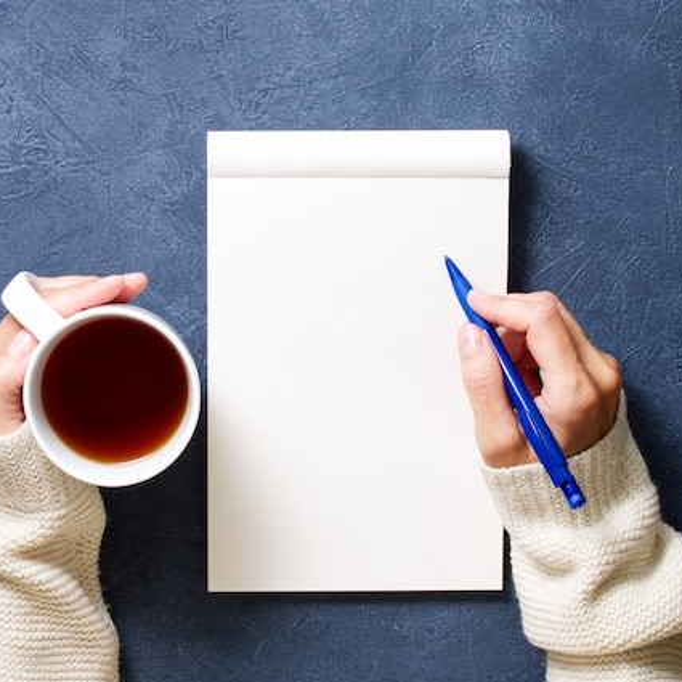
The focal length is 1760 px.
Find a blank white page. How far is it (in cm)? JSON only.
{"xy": [349, 360], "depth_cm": 84.5}
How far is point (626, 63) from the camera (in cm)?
85.4
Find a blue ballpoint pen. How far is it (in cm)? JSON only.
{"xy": [522, 398], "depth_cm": 78.3}
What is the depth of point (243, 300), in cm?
84.3
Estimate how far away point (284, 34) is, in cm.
84.9
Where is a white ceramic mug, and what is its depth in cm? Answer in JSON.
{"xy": [106, 387], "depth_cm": 79.3}
